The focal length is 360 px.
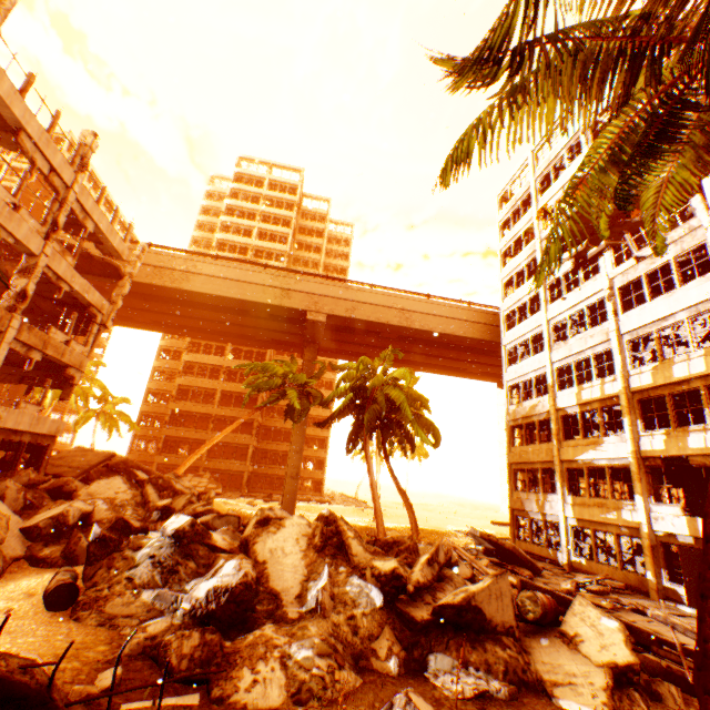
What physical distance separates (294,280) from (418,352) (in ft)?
48.1

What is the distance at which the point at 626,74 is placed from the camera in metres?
5.50

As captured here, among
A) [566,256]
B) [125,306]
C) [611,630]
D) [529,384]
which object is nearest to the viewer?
[611,630]

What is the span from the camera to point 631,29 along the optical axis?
202 inches

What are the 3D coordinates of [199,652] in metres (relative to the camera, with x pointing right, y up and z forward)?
(-2.55, -4.88, 5.82)

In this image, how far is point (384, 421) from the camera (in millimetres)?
23828

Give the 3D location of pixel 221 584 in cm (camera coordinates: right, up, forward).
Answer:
(-260, -446, 691)

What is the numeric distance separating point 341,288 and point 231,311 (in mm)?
10264

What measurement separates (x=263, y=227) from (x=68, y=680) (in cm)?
5229

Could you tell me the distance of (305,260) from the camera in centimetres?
5675

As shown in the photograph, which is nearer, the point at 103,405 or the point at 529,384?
the point at 529,384

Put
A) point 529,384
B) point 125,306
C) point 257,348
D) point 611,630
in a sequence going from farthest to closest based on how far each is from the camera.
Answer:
point 257,348
point 125,306
point 529,384
point 611,630

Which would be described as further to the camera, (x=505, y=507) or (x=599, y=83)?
(x=505, y=507)

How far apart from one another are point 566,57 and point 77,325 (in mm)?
21978

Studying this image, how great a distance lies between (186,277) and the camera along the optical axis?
28.4 meters

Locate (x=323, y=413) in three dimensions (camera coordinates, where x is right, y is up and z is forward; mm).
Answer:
(-4857, -8947, 54531)

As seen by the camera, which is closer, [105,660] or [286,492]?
[105,660]

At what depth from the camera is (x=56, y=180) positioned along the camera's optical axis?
1338 centimetres

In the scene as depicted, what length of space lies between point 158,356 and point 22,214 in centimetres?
3909

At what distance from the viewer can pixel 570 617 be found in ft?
24.2

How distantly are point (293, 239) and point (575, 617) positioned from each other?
56.8 m

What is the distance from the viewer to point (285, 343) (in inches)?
1519

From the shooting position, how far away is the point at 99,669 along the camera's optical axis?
17.3ft
